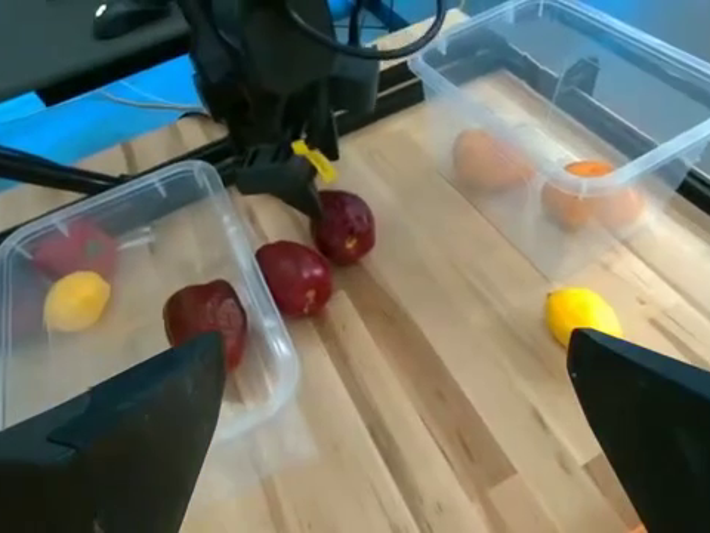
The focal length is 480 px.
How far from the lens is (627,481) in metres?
0.088

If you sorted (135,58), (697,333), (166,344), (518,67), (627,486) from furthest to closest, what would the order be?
(135,58), (518,67), (166,344), (697,333), (627,486)

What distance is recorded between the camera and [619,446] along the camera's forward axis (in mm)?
90

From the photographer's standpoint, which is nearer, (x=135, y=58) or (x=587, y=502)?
(x=587, y=502)

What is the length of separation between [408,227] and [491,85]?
26.1cm

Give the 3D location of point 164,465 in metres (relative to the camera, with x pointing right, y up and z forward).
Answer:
(-0.031, -0.033, 0.080)

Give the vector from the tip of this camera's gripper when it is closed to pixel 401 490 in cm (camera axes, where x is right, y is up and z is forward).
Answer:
(2.4, -15.8, 26.8)

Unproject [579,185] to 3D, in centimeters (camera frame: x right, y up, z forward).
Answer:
(16.2, 5.8, 34.4)

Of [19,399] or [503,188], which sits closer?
[19,399]

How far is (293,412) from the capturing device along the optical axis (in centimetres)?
42.9

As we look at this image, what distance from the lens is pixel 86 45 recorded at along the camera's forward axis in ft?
2.633

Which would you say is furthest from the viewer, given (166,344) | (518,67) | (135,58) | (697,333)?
(135,58)

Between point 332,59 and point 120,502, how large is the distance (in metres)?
0.300

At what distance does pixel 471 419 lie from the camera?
15.76 inches

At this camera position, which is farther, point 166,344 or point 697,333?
point 166,344

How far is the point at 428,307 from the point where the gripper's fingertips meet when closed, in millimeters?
368

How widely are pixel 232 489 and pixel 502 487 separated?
0.711 feet

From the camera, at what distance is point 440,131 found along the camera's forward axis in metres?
0.518

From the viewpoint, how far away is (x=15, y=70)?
788 millimetres

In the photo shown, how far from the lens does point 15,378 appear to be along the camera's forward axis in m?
0.329

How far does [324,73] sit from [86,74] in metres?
0.653

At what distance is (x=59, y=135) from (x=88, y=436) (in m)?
2.594

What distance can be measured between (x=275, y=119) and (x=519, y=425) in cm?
31.9

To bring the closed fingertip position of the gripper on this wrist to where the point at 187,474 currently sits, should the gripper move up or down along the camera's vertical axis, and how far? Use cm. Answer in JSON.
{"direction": "down", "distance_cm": 1.9}

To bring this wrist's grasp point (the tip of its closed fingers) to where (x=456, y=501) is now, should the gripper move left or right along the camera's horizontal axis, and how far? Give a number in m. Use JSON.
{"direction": "right", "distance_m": 0.065}

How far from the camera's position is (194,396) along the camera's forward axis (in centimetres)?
9.0

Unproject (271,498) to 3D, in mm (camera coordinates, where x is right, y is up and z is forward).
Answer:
(-68, -187, 388)
